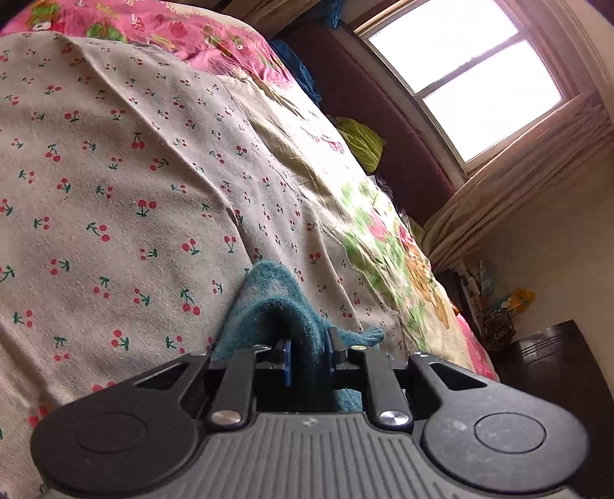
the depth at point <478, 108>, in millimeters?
The camera is 1675 millimeters from point <478, 108>.

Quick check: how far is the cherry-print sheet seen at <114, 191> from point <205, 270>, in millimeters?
Close to 90 millimeters.

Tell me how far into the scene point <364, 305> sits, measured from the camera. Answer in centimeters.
Somewhere near 41.4 centimeters.

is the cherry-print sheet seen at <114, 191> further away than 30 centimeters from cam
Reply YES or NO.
NO.

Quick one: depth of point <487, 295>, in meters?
Maybe 1.830 meters.

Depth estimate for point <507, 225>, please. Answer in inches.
Looks like 67.6 inches.

